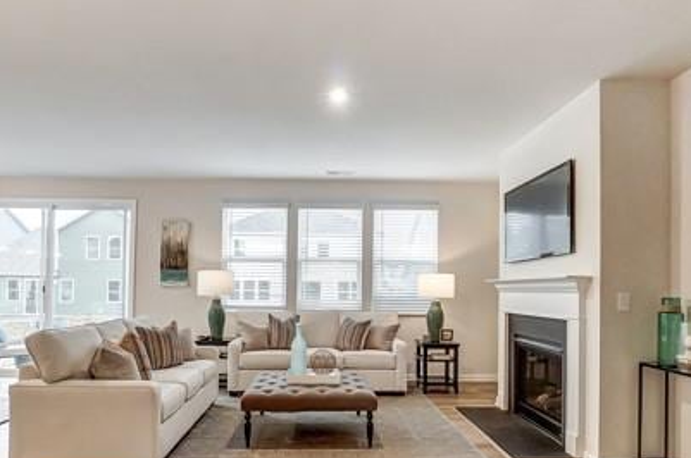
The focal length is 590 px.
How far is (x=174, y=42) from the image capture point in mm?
3417

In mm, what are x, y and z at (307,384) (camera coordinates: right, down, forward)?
(-290, 1192, 4442)

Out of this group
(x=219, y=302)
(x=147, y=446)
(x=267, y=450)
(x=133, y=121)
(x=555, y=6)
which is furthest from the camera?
(x=219, y=302)

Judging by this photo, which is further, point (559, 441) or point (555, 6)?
point (559, 441)

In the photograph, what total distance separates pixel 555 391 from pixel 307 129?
9.90 feet

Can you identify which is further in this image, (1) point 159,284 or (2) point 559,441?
(1) point 159,284

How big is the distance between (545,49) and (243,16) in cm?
172

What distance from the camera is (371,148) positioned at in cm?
587

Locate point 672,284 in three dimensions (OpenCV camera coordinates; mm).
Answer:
(2140, 371, 3894)

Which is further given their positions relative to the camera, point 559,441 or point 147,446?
point 559,441

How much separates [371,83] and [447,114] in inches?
37.0

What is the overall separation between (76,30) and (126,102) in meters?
1.24

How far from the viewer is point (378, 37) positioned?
3.33m

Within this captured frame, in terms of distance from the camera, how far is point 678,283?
12.7 ft

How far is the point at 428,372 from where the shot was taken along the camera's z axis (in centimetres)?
732

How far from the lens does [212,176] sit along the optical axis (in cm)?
738

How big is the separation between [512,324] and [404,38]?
10.6ft

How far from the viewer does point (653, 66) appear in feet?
12.4

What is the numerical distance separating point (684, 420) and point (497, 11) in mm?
2744

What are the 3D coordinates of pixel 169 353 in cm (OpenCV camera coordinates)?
(-154, 110, 511)

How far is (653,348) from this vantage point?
3.89 m

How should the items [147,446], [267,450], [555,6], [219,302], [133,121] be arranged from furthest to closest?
[219,302], [133,121], [267,450], [147,446], [555,6]

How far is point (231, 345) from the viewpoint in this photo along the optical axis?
6425mm
